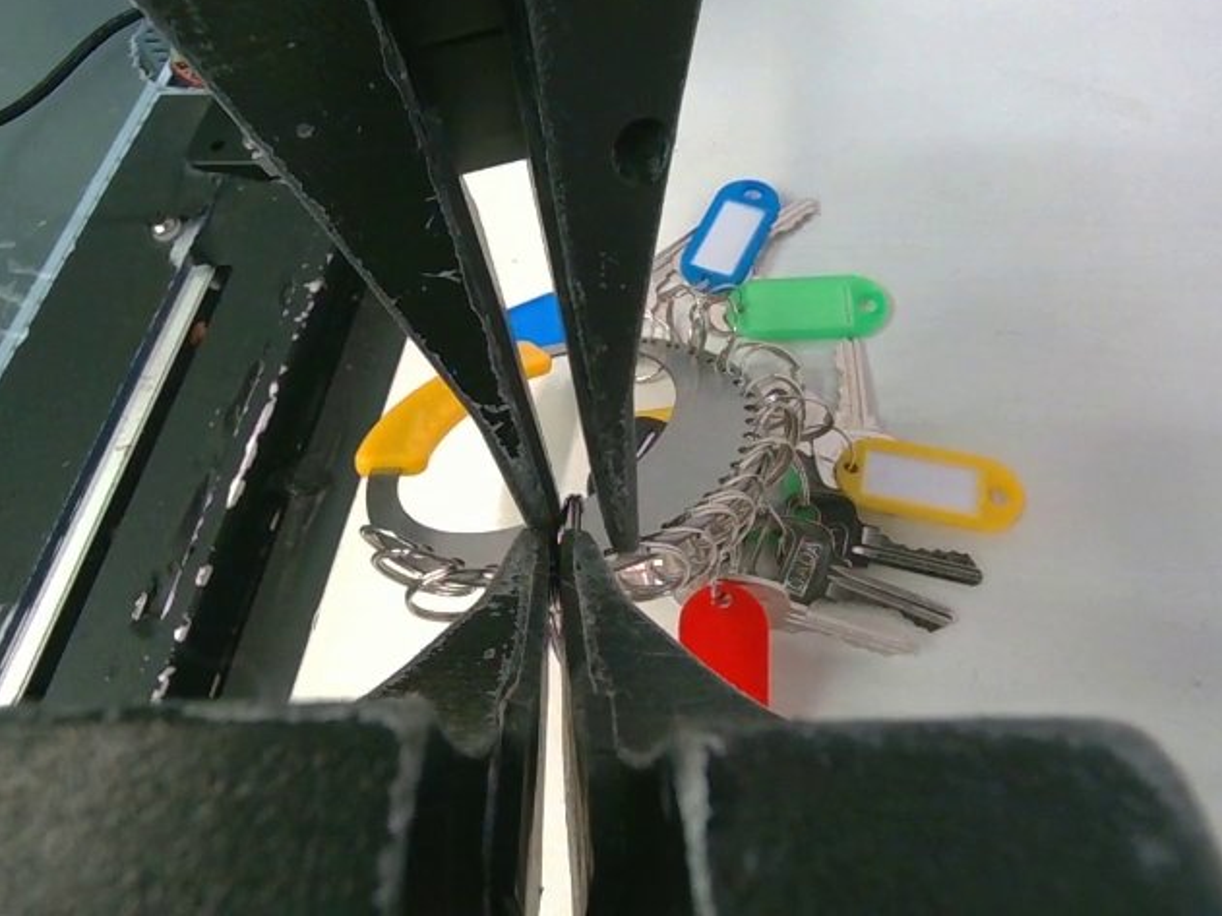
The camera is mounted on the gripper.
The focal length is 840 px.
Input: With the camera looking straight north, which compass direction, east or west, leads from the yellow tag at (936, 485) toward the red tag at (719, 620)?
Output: west
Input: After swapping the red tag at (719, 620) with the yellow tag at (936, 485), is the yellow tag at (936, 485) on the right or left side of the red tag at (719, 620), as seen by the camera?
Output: left
